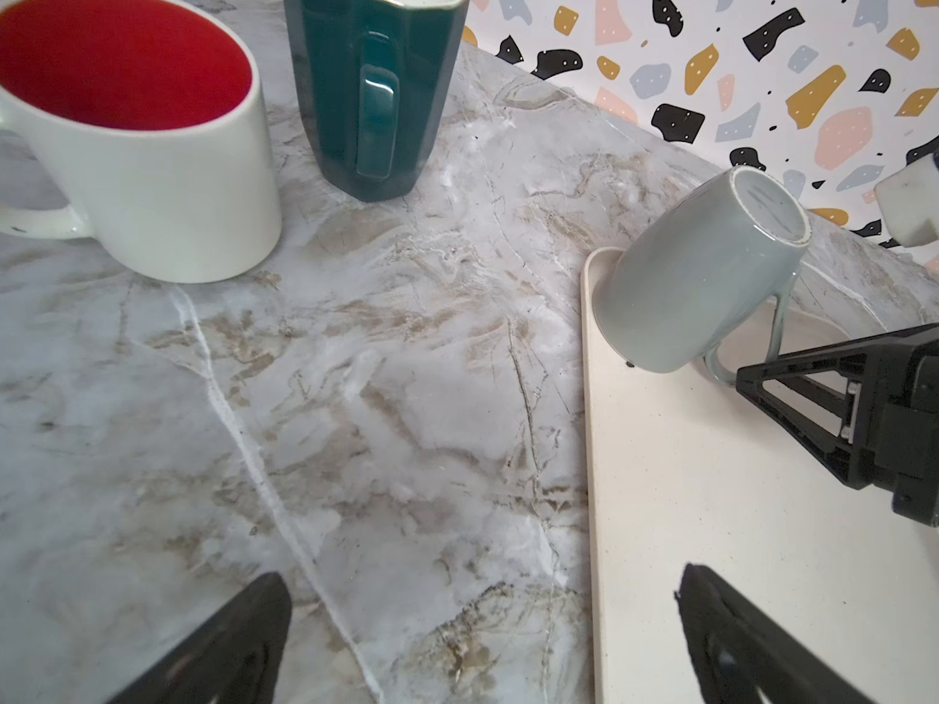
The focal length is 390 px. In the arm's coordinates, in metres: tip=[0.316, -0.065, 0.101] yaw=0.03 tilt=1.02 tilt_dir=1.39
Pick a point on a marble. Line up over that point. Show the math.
Marble: at (324, 419)
Where the gripper would land: (421, 597)
Offset right in the picture ~ -0.052 m
Offset up in the picture ~ 0.071 m
Picture right, in the arm's axes = (cos(yaw), sin(yaw)) = (cos(0.03), sin(0.03)) = (1.000, 0.030)
Picture up, in the arm's axes = (-sin(yaw), cos(yaw)) = (-0.030, 1.000)
Move = offset right * picture right + offset up * picture up = -0.052 * (1.000, 0.030) + 0.071 * (-0.030, 1.000) = (-0.054, 0.069) m
New position = tip + move = (0.316, -0.065) + (-0.054, 0.069) = (0.262, 0.004) m
Length of the move = sqrt((-0.054)**2 + 0.069**2) = 0.088 m
Lined up to begin with (within 0.02 m)? 0.088 >= 0.02, so no
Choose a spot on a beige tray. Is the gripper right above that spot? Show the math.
Beige tray: at (707, 490)
Where the gripper would land: (421, 597)
Offset right in the picture ~ 0.169 m
Offset up in the picture ~ 0.052 m
Picture right, in the arm's axes = (cos(yaw), sin(yaw)) = (cos(0.03), sin(0.03)) = (1.000, 0.030)
Picture up, in the arm's axes = (-sin(yaw), cos(yaw)) = (-0.030, 1.000)
Move = offset right * picture right + offset up * picture up = 0.169 * (1.000, 0.030) + 0.052 * (-0.030, 1.000) = (0.167, 0.057) m
New position = tip + move = (0.316, -0.065) + (0.167, 0.057) = (0.483, -0.008) m
Length of the move = sqrt(0.167**2 + 0.057**2) = 0.176 m
Lined up (within 0.02 m)? 0.176 >= 0.02, so no
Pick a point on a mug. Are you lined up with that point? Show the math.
Mug: at (715, 257)
Where the gripper would land: (421, 597)
Offset right in the picture ~ 0.121 m
Offset up in the picture ~ 0.136 m
Picture right, in the arm's axes = (cos(yaw), sin(yaw)) = (cos(0.03), sin(0.03)) = (1.000, 0.030)
Picture up, in the arm's axes = (-sin(yaw), cos(yaw)) = (-0.030, 1.000)
Move = offset right * picture right + offset up * picture up = 0.121 * (1.000, 0.030) + 0.136 * (-0.030, 1.000) = (0.117, 0.140) m
New position = tip + move = (0.316, -0.065) + (0.117, 0.140) = (0.433, 0.075) m
Length of the move = sqrt(0.117**2 + 0.140**2) = 0.182 m
Lined up (within 0.02 m)? 0.182 >= 0.02, so no
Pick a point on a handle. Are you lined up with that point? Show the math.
Handle: at (378, 98)
Where the gripper would land: (421, 597)
Offset right in the picture ~ -0.046 m
Offset up in the picture ~ 0.161 m
Picture right, in the arm's axes = (cos(yaw), sin(yaw)) = (cos(0.03), sin(0.03)) = (1.000, 0.030)
Picture up, in the arm's axes = (-sin(yaw), cos(yaw)) = (-0.030, 1.000)
Move = offset right * picture right + offset up * picture up = -0.046 * (1.000, 0.030) + 0.161 * (-0.030, 1.000) = (-0.051, 0.160) m
New position = tip + move = (0.316, -0.065) + (-0.051, 0.160) = (0.265, 0.095) m
Length of the move = sqrt((-0.051)**2 + 0.160**2) = 0.168 m
Lined up (within 0.02 m)? 0.168 >= 0.02, so no
